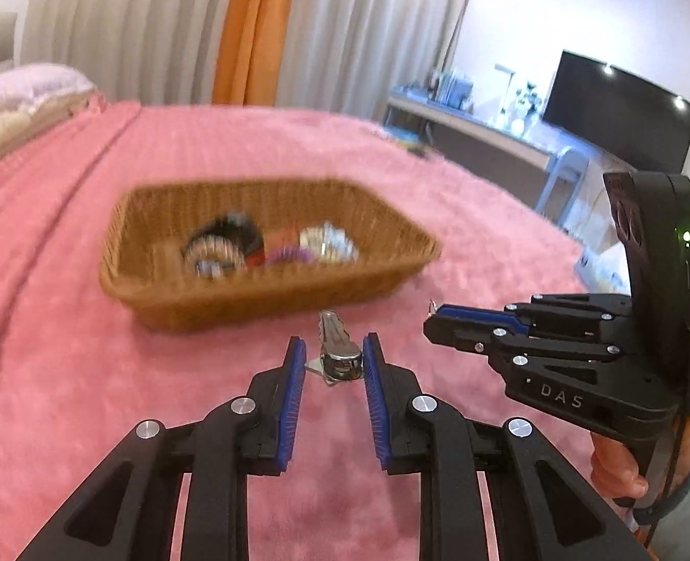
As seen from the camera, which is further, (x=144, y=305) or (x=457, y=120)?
(x=457, y=120)

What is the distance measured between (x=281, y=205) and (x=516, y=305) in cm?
27.6

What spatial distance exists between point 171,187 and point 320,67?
197.5 centimetres

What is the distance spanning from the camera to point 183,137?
642mm

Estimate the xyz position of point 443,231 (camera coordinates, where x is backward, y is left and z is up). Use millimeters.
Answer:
(-475, -155, 77)

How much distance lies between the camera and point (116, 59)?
3.622 feet

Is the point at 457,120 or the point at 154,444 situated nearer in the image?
the point at 154,444

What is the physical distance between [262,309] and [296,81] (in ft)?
6.65

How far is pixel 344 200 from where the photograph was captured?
390 millimetres

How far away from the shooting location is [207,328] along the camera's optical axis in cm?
22.4

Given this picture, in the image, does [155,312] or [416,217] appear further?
[416,217]

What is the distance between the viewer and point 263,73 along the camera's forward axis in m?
1.61

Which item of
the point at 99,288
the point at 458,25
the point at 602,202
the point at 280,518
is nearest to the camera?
the point at 280,518

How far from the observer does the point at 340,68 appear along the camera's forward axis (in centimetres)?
181.2

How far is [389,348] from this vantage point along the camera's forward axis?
25.2 cm

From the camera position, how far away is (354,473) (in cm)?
16.1

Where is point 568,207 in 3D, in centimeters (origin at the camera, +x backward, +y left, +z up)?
(-149.8, -133.9, 41.7)

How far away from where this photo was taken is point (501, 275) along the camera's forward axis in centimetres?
40.3

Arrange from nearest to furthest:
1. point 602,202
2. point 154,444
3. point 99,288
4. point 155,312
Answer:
point 154,444, point 155,312, point 99,288, point 602,202

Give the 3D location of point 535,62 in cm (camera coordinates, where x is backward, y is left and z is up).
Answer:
(-143.2, -128.3, 141.7)

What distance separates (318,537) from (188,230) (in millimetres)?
305

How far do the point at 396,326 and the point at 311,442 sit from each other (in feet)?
0.44

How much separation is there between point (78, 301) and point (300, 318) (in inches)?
7.90
